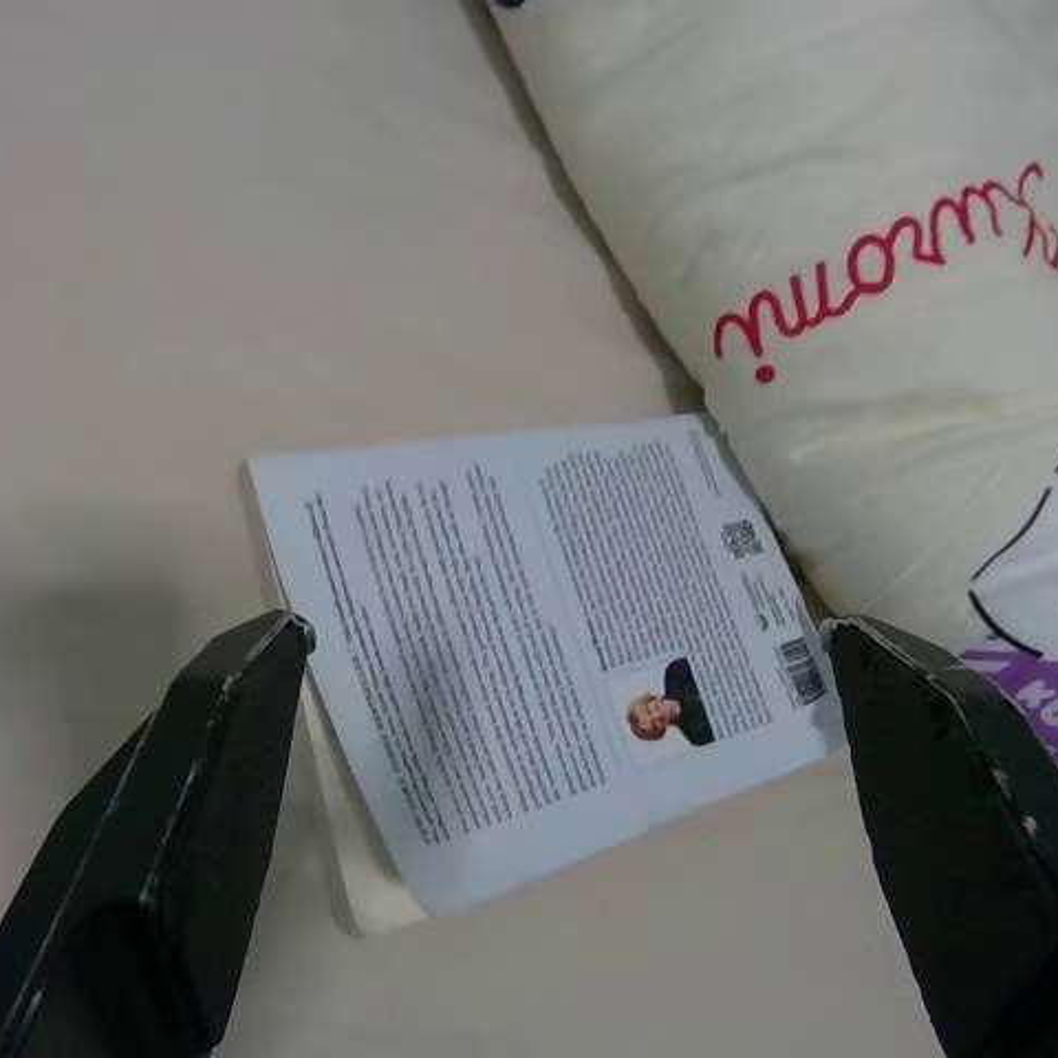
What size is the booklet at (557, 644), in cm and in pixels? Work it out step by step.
Physical size ≈ 14.9 cm
Edges: (470, 437), (638, 835)
Size in pixels = √((638 − 470)² + (835 − 437)²) = 432 px
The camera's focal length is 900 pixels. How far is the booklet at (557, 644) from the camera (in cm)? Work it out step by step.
Depth = focal length × physical size ÷ size in pixels = 900 × 14.9 ÷ 432 = 31.0 cm
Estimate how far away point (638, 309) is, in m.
0.368
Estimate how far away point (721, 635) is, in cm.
33.4
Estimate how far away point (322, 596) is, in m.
0.282
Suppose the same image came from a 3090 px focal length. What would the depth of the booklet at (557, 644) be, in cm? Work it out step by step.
Depth = focal length × physical size ÷ size in pixels = 3090 × 14.9 ÷ 432 = 106.6 cm
